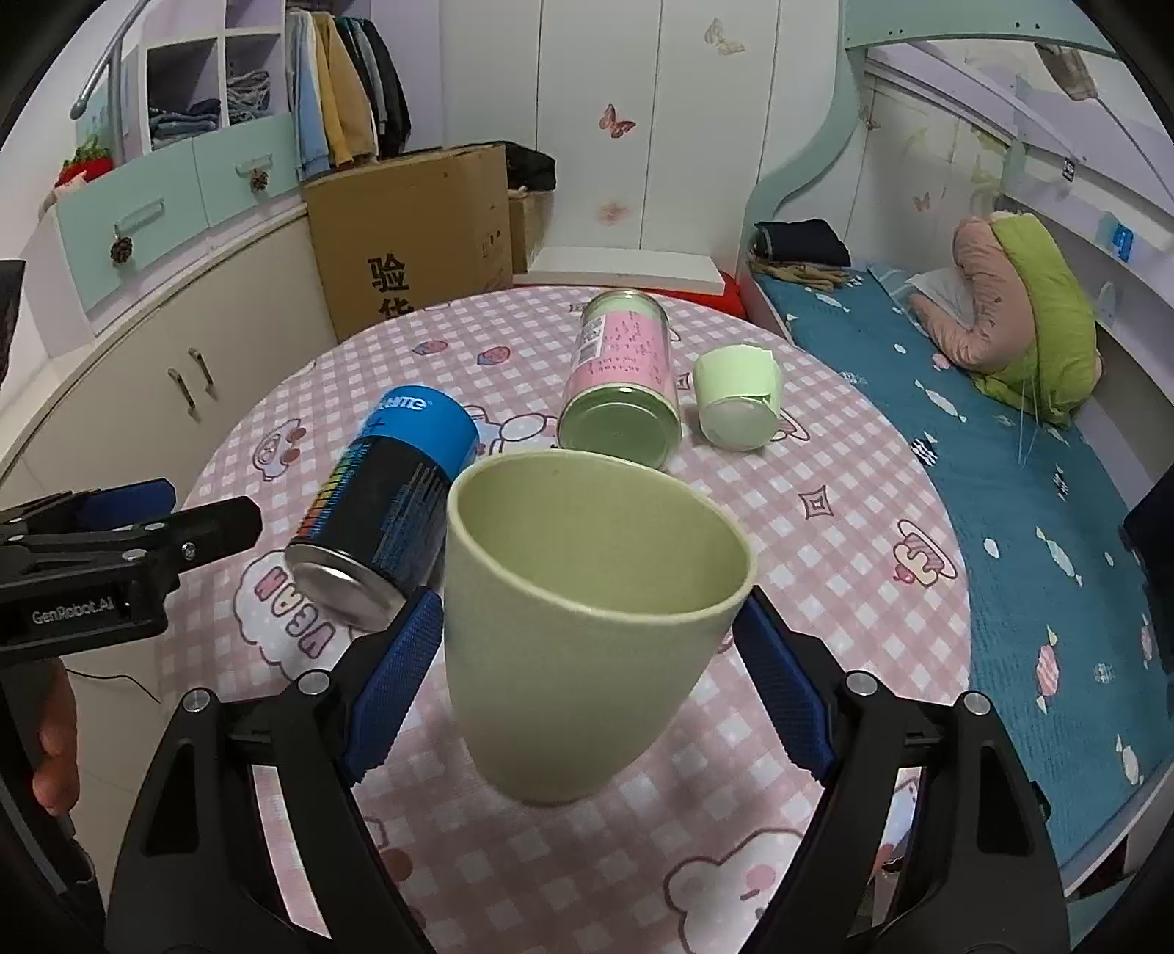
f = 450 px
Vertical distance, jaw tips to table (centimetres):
7.4
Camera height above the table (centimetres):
19.1
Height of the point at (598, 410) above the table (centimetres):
5.2
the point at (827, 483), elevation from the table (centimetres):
0.0
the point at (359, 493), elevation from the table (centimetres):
6.4
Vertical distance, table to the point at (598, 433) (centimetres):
3.7
